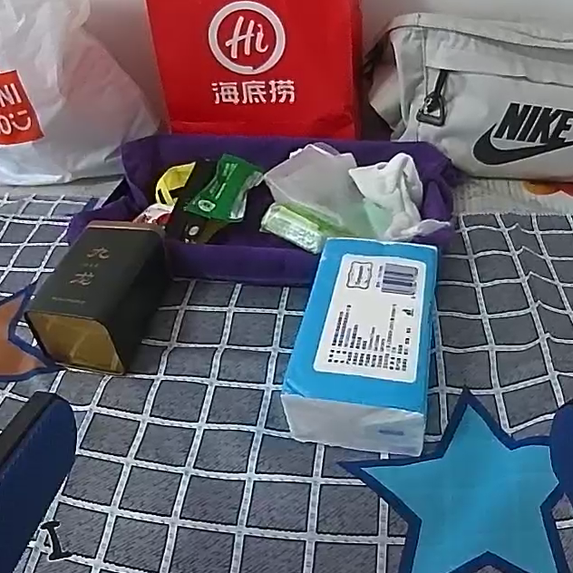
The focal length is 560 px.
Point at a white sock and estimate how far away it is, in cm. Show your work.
Location: (399, 184)
Opposite edges: (367, 211), (422, 187)
Size in pixels = sqrt((422 - 367)^2 + (211 - 187)^2) = 60 px
True size ≈ 6.1 cm
Depth = focal length * true size / size in pixels = 560 * 6.1 / 60 = 56.9 cm
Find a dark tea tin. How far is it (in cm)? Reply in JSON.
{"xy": [100, 297], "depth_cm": 39.4}
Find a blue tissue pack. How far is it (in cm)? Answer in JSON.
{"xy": [364, 343], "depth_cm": 35.8}
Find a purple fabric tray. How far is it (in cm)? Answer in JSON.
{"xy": [213, 261], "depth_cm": 48.2}
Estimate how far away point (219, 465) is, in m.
0.35
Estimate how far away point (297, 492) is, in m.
0.33
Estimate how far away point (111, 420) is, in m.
0.38
